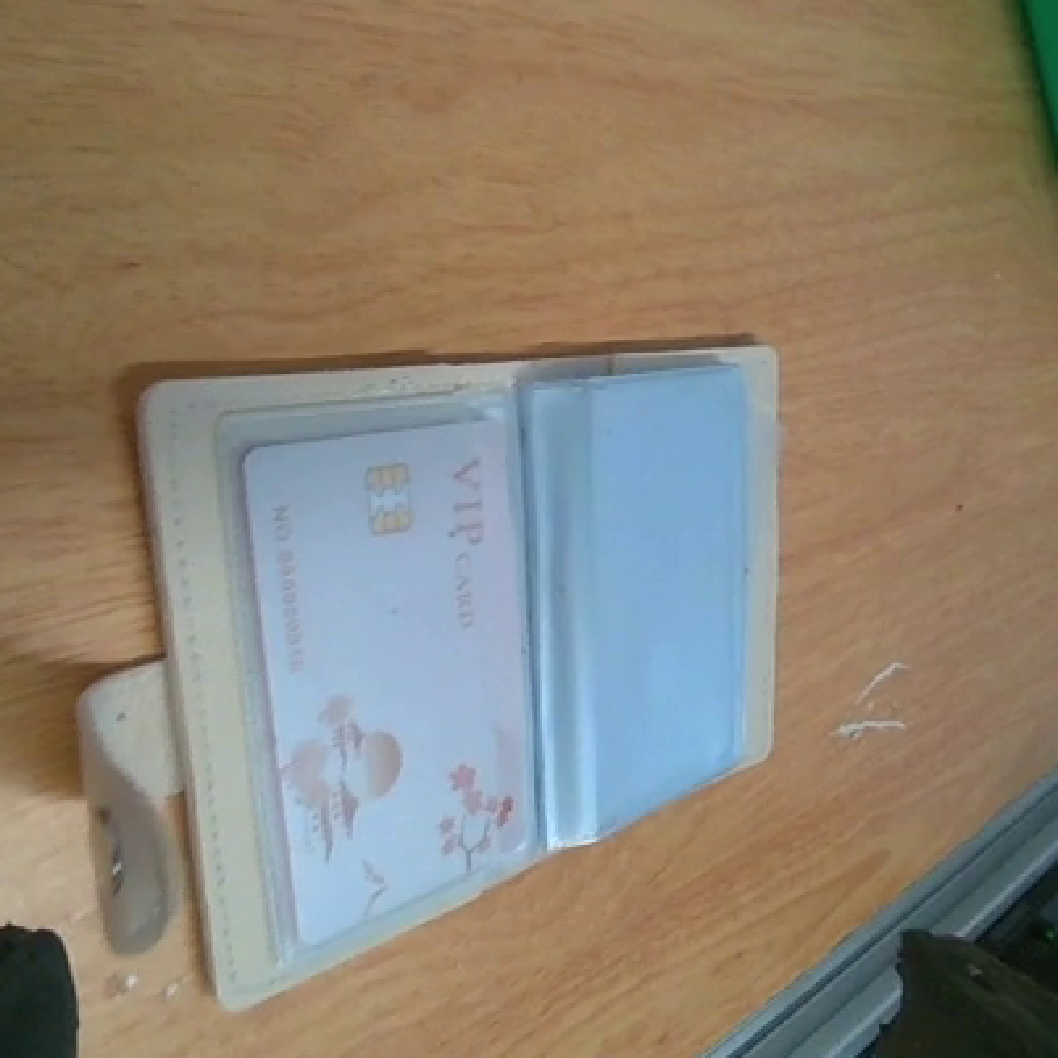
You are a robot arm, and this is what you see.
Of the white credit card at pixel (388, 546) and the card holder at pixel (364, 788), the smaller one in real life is the white credit card.
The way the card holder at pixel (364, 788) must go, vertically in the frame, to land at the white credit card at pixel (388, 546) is up.
